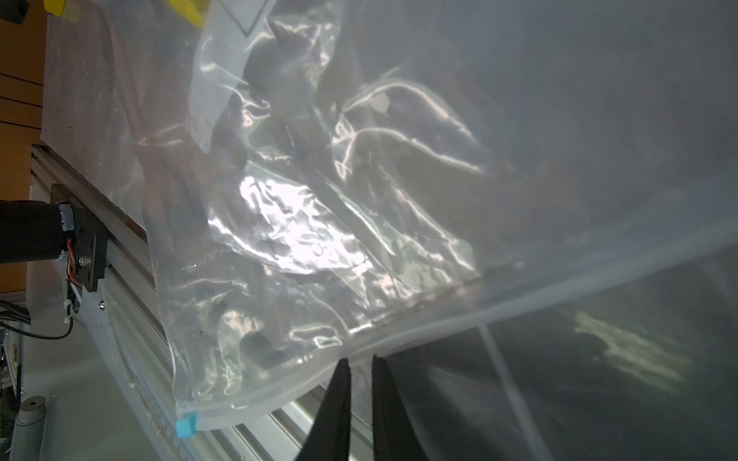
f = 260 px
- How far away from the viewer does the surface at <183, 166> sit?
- About 17.3 cm
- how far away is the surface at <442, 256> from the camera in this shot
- About 9.3 cm
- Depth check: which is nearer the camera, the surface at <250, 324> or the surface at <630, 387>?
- The surface at <630, 387>
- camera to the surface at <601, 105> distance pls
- About 7.0 cm
